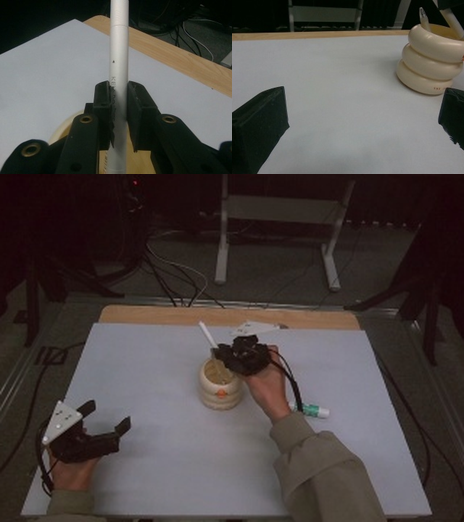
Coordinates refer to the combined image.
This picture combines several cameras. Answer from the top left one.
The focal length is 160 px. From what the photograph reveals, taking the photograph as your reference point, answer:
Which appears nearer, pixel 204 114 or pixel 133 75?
pixel 204 114

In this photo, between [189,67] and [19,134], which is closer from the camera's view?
[19,134]

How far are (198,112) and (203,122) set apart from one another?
16 mm

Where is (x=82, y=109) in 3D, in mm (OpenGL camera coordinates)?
(-55, -37, -258)

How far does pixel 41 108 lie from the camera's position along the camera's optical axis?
10.19 inches

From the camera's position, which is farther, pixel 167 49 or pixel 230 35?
pixel 230 35

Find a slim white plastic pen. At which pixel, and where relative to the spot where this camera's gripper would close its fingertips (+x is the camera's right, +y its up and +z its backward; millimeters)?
(119,58), offset (3, 24, 15)

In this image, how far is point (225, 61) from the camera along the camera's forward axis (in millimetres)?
1206

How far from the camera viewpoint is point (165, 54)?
382mm

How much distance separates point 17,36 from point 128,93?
58.2 centimetres

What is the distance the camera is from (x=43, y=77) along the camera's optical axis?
30.8 centimetres

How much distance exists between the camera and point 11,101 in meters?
0.268

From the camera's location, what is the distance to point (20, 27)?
526 millimetres

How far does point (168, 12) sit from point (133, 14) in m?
0.298

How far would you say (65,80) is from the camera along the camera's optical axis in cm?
30.0

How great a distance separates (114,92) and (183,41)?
5.015 feet

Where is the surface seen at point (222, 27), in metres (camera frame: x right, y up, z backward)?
(1.014, 0.571, -1.583)

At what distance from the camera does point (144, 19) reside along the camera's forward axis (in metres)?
1.512
